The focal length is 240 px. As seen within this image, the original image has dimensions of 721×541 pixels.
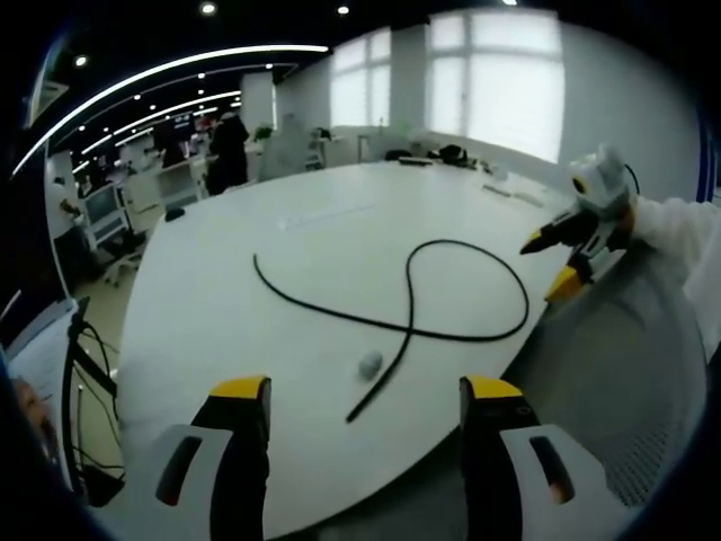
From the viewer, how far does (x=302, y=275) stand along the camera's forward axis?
434mm

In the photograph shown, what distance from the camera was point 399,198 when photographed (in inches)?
31.31

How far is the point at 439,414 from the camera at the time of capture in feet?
0.74

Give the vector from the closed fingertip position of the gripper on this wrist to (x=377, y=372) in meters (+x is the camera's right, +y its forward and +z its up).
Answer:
(0.014, 0.159, -0.066)

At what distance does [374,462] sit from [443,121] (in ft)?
9.92

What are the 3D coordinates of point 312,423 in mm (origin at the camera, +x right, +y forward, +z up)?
(-55, 217, -165)

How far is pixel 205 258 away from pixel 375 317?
0.43 m

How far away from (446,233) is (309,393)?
49.9 centimetres

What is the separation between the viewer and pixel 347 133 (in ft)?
11.81

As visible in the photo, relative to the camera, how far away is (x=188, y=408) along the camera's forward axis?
0.20 m

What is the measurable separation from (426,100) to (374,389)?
10.270ft

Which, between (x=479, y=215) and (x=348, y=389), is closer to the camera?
(x=348, y=389)

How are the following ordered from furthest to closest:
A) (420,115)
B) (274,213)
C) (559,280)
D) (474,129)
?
(420,115) > (474,129) > (274,213) > (559,280)

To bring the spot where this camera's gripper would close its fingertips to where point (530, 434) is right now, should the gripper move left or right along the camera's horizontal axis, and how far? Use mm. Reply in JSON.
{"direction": "right", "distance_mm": 52}

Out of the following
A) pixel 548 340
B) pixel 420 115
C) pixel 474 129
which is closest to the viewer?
pixel 548 340

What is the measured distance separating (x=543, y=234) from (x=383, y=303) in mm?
272

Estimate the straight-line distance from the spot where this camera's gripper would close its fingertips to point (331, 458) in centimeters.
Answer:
15.2

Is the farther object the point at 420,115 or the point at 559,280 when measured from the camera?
the point at 420,115

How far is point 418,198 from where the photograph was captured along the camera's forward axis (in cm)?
80.5

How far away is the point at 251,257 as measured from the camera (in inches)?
19.12

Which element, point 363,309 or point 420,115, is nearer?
point 363,309

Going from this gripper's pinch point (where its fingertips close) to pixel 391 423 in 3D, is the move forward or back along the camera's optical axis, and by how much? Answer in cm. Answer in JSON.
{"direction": "forward", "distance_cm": 10.4}

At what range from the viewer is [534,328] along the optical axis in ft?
1.04

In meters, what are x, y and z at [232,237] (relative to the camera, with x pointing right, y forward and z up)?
(-0.354, 0.572, 0.093)

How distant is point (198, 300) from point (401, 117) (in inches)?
128.35

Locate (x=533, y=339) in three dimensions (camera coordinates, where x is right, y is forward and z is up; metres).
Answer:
(0.272, 0.299, -0.109)

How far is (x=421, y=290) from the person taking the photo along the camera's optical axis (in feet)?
1.33
